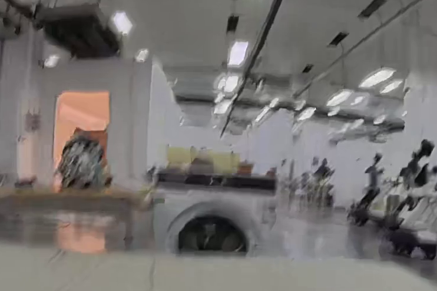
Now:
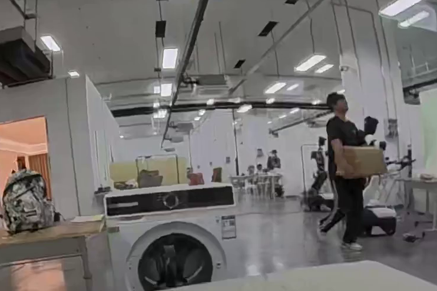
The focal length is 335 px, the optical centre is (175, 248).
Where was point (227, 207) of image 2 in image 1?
[269, 196]
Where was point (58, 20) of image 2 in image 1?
[131, 2]
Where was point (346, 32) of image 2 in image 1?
[415, 53]
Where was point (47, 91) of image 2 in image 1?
[114, 68]
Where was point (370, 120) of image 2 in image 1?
[426, 143]
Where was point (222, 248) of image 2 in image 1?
[259, 234]
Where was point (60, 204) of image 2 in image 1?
[114, 171]
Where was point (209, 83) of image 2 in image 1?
[274, 84]
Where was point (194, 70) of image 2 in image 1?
[260, 69]
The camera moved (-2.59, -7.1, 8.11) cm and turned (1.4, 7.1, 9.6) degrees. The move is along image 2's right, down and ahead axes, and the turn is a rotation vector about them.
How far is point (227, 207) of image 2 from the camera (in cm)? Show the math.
In image 1: (269, 196)
Lens distortion: small
Without the rotation = (269, 196) rotated by (-1.4, -7.1, -9.6) degrees = (216, 194)
Disparity in y = 194 − 207 = -13 px
Pixels from centre = 194 − 248 = -54 px
Depth = (focal length × move down − pixels from centre × move ahead) / disparity = (335 × (-7.1) − (-54) × 8.11) / (-13) = (-2378.5 − (-437.94)) / (-13) = -1940.56 / (-13) = 149.3 cm
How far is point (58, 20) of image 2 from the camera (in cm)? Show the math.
In image 1: (131, 2)
Lens distortion: too large to triangulate
Depth ≈ 636.6 cm
